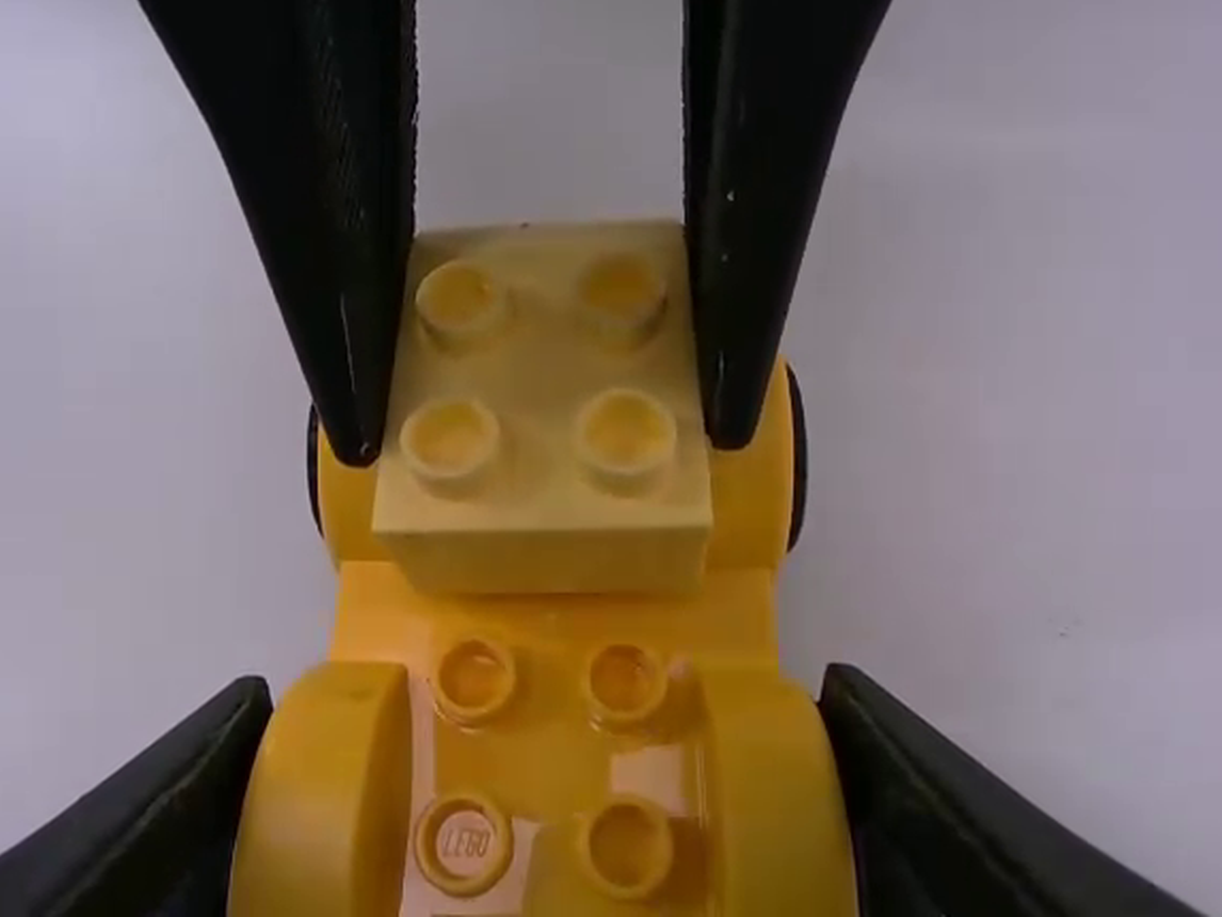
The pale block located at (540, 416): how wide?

3 centimeters

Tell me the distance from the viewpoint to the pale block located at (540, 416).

9 centimeters

